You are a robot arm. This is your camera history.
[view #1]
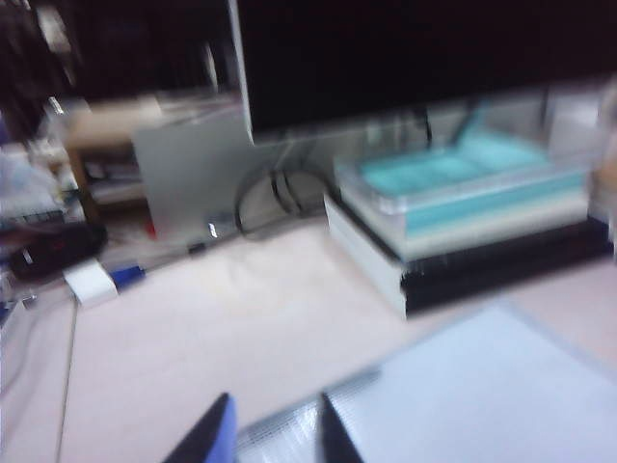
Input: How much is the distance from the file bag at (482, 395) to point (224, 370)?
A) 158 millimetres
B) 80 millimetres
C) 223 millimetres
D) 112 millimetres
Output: C
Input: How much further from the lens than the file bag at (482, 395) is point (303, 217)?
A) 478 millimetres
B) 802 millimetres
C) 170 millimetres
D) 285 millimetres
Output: D
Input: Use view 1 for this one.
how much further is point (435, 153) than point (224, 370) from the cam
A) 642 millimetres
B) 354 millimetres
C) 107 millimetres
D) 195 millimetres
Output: D
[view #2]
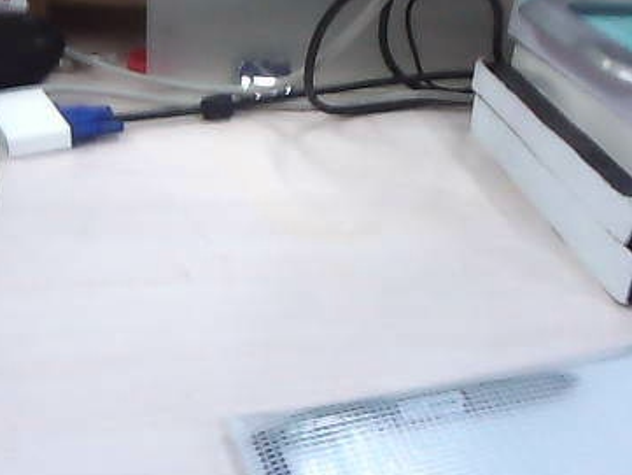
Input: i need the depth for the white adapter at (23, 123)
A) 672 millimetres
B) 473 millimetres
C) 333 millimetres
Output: B
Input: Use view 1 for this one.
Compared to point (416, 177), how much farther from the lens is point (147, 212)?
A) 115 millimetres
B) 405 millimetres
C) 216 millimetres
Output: A
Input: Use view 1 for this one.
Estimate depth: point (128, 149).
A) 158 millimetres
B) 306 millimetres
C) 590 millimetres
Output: C
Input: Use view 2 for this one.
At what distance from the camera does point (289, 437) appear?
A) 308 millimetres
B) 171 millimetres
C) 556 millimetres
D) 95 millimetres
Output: A
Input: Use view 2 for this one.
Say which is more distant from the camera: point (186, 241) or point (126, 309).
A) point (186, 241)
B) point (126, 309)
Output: A
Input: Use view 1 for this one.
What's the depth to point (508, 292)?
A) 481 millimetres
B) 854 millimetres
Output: A
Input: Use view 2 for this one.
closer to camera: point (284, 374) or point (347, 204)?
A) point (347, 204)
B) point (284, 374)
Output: B
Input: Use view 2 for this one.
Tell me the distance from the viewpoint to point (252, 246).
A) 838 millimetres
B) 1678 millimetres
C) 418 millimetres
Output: C
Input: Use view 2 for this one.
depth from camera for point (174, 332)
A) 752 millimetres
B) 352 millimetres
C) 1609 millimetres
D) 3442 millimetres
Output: B
